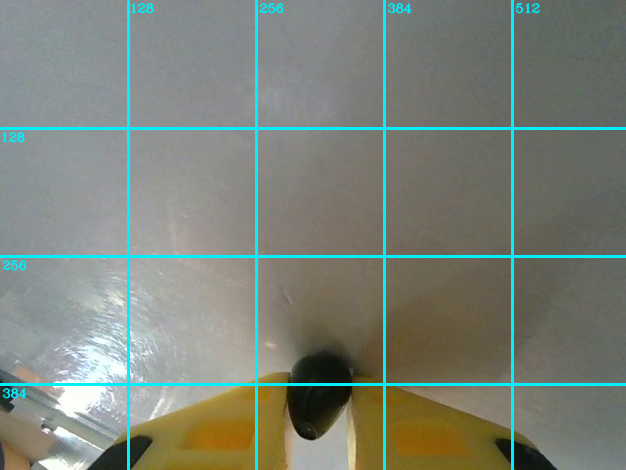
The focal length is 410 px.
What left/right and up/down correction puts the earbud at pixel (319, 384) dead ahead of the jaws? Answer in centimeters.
Left: 0.1 cm, then up: 1.1 cm

